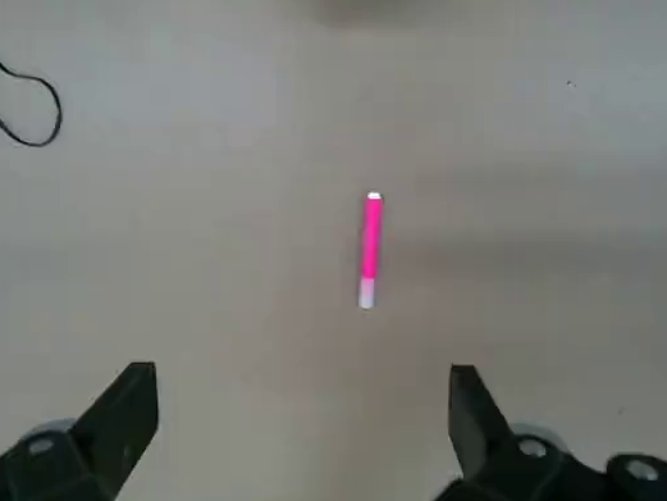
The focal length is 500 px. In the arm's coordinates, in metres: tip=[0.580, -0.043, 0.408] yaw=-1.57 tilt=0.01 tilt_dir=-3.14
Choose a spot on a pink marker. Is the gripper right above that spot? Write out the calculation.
Pink marker: pixel (371, 229)
Going straight down, the gripper lands at: (331, 206)
Gap right in the image: about 0.045 m
Gap up in the image: about -0.026 m
Image right, in the arm's axes = (cos(yaw), sin(yaw)) = (cos(-1.57), sin(-1.57)) = (0.001, -1.000)
Image up, in the arm's axes = (-sin(yaw), cos(yaw)) = (1.000, 0.001)
Move = gap right * image right + gap up * image up = 0.045 * (0.001, -1.000) + (-0.026) * (1.000, 0.001) = (-0.026, -0.045) m
New position = tip + move = (0.580, -0.043) + (-0.026, -0.045) = (0.554, -0.088) m
Length of the move = sqrt((-0.026)^2 + (-0.045)^2) = 0.052 m
Lined up (within 0.02 m)? 0.052 >= 0.02, so no
